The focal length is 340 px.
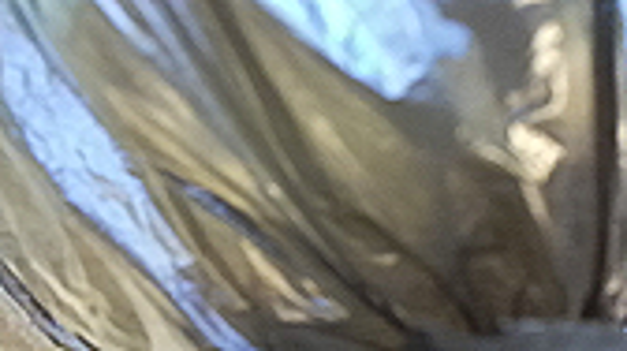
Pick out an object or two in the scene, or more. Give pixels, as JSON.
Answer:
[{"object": "trash bag", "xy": [375, 169]}]

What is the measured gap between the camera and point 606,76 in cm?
14.5

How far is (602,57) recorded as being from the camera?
143 millimetres
